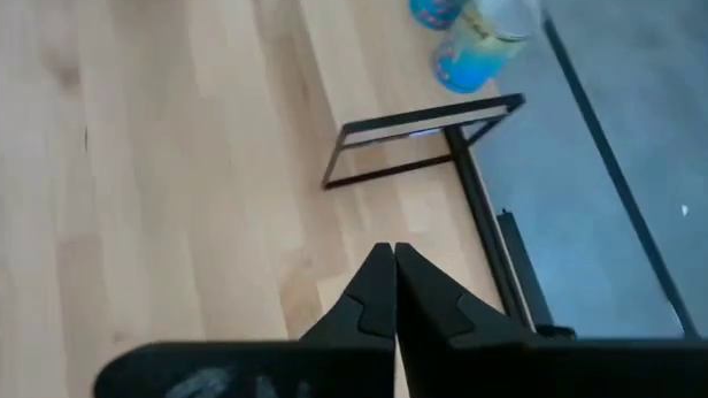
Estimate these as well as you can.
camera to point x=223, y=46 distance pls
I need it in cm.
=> 52.9 cm
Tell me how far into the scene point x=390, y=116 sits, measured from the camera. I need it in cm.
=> 34.6 cm
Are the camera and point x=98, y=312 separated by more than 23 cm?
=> yes
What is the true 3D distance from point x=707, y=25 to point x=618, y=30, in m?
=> 0.651 m
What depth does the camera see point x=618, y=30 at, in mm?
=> 1991 mm
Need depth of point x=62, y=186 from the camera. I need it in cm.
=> 44.0 cm
